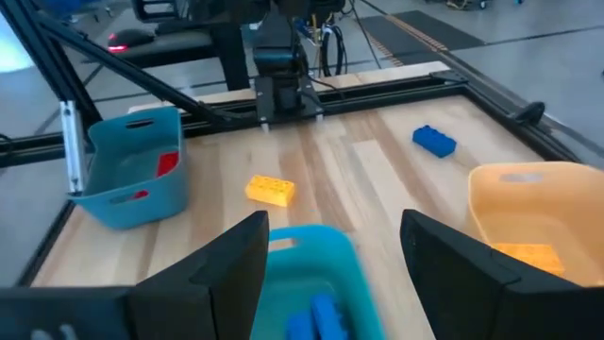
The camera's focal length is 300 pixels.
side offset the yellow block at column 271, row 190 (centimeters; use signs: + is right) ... -6
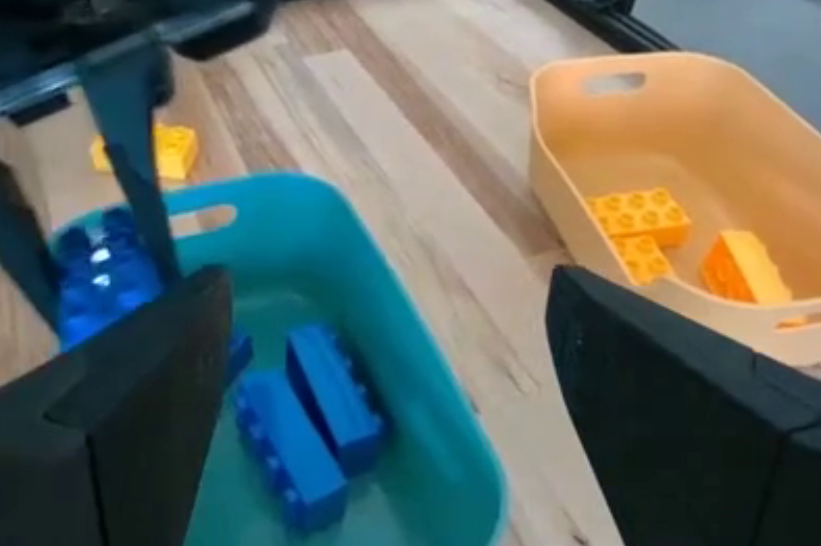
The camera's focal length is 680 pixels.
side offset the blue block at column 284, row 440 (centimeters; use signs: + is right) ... -3
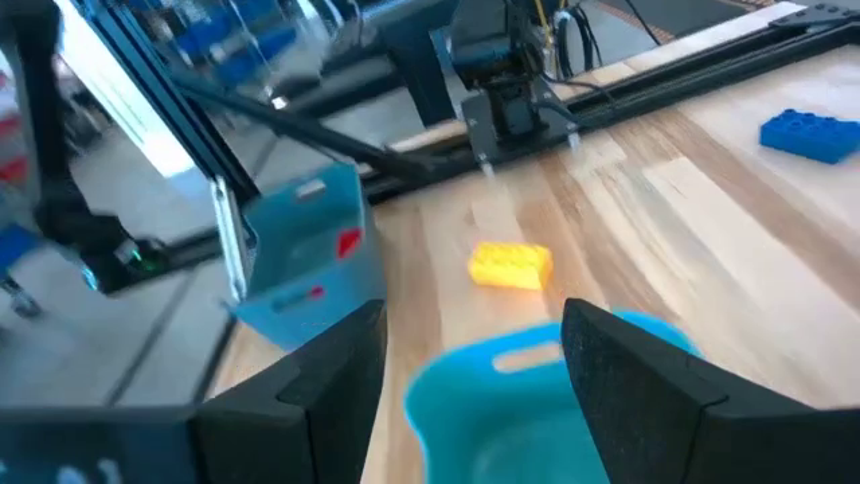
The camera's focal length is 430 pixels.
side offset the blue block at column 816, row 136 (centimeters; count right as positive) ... +31
